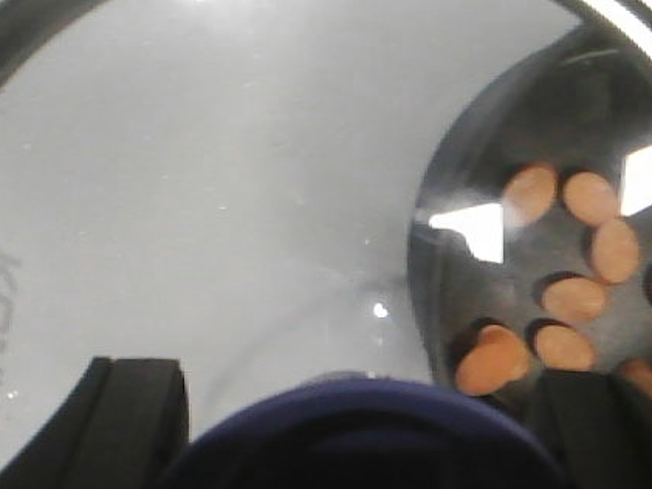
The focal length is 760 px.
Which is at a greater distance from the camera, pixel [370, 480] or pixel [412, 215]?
pixel [412, 215]
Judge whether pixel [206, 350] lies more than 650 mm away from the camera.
no
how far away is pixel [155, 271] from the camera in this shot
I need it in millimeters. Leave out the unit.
285
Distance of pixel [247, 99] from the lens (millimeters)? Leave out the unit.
279
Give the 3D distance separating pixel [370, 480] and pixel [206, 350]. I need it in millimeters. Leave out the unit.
205
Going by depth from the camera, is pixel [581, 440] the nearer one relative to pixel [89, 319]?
yes
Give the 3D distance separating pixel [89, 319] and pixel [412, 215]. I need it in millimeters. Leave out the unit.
127
